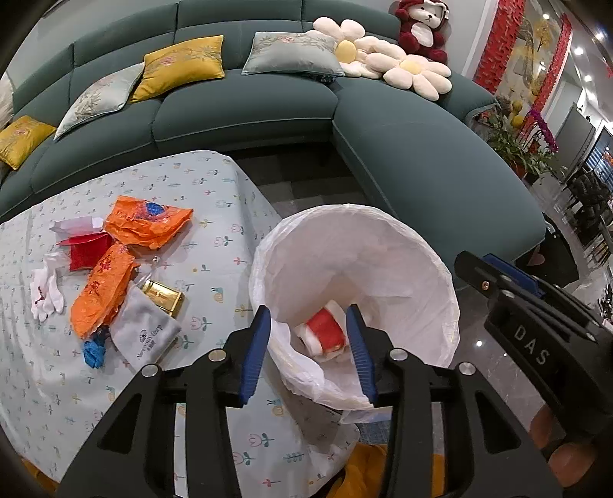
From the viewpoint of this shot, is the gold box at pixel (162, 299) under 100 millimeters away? no
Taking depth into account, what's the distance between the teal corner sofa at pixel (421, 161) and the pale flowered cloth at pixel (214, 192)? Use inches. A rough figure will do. 21 inches
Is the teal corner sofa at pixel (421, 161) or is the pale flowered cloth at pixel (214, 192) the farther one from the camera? the teal corner sofa
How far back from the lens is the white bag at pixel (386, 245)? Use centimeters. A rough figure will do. 34 centimeters
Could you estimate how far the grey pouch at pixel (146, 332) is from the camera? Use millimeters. 191 millimeters
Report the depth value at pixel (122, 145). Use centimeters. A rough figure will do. 59 centimeters
